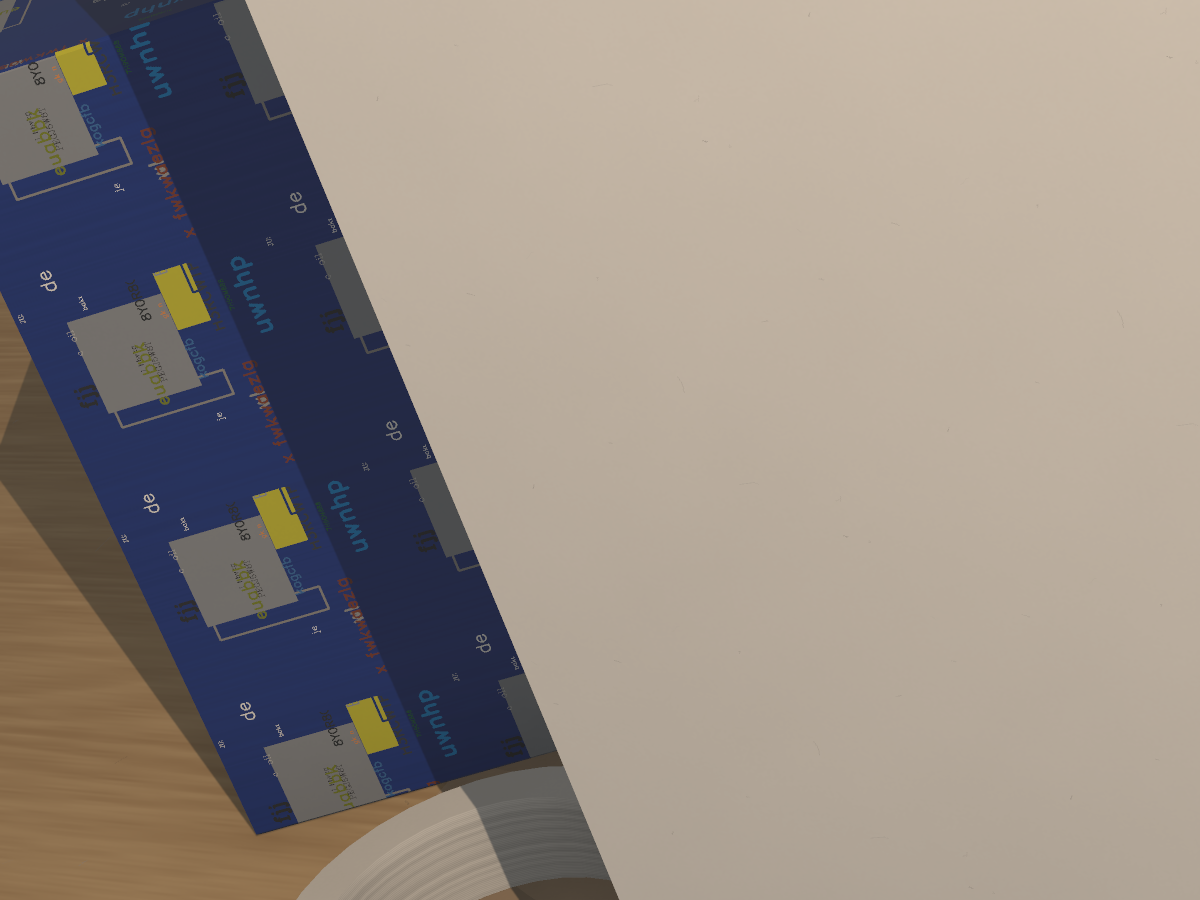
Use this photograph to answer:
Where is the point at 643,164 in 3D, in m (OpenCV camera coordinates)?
(0.007, -0.046, 0.550)

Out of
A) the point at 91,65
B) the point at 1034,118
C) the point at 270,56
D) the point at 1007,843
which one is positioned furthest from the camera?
the point at 91,65

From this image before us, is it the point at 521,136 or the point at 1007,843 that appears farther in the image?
the point at 1007,843

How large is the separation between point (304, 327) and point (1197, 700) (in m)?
0.29

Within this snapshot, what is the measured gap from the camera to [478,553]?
1.982 ft

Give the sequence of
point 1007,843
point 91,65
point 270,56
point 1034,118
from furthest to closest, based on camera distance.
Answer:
point 91,65 → point 1007,843 → point 270,56 → point 1034,118

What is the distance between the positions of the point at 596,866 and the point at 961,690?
228mm

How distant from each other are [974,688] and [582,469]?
0.254ft

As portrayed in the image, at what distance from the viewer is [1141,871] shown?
0.60m

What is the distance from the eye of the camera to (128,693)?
962 mm

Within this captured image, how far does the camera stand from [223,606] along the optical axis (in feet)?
2.75

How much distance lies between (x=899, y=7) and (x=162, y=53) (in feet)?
0.95

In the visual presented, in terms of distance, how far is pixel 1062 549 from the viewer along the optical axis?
566mm

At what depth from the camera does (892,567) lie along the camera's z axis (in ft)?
1.90

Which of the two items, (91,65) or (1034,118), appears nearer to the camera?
(1034,118)

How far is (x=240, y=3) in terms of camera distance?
0.76 meters

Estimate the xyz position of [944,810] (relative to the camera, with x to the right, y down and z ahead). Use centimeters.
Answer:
(6.1, 6.4, 60.4)

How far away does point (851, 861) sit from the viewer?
2.025ft

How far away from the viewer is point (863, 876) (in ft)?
2.03

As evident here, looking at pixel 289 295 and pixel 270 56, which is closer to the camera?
pixel 270 56

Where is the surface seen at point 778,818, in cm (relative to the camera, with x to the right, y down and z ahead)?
(3.2, 6.7, 61.7)

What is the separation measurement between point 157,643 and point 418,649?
16.1 cm

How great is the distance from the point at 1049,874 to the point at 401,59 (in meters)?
0.19
